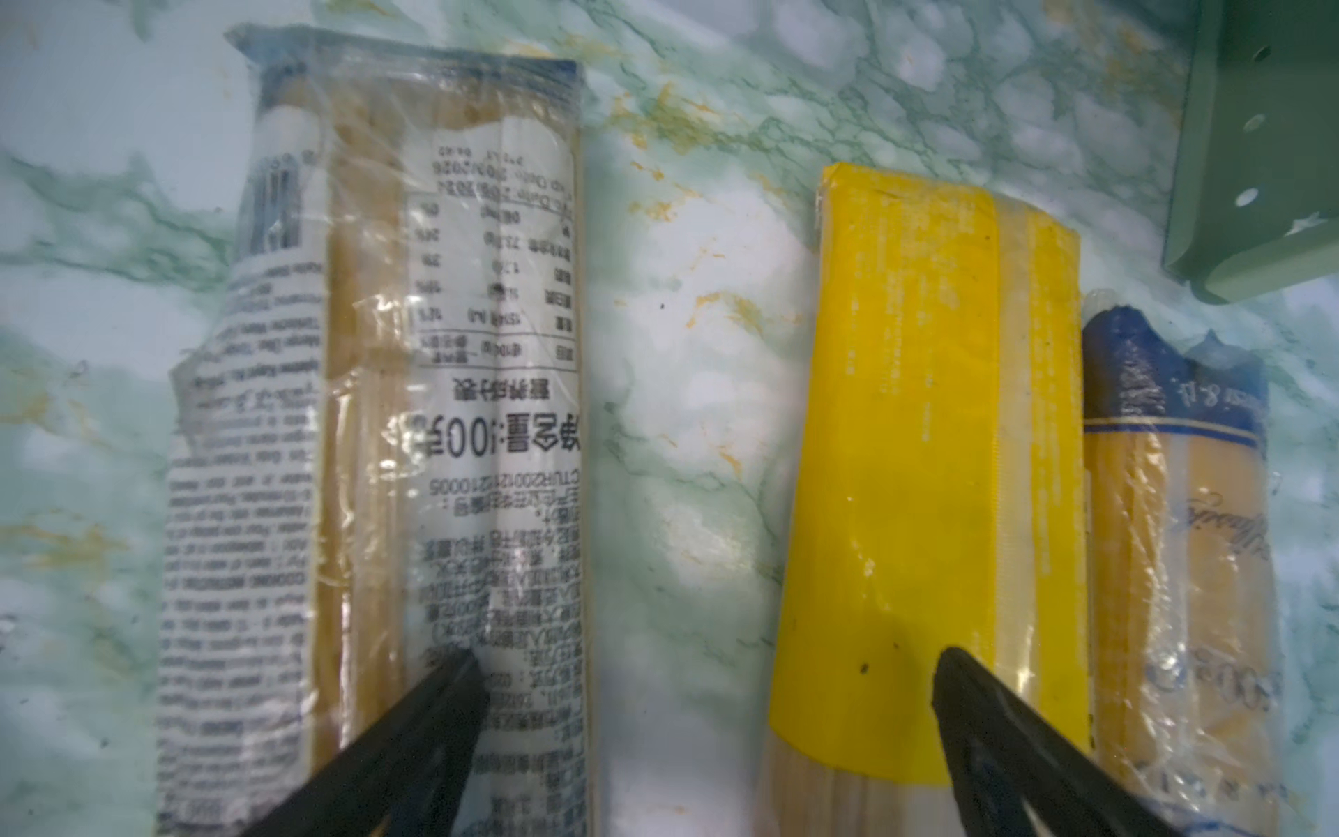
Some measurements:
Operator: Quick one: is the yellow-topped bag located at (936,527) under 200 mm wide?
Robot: yes
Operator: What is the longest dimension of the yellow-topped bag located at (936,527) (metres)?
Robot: 0.139 m
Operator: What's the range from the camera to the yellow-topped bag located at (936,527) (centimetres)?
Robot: 11.0 cm
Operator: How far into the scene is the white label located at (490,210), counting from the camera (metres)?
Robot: 0.099 m
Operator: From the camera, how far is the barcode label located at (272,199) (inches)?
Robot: 3.7 in
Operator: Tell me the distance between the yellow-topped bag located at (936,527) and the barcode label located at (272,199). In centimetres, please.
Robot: 15.6 cm
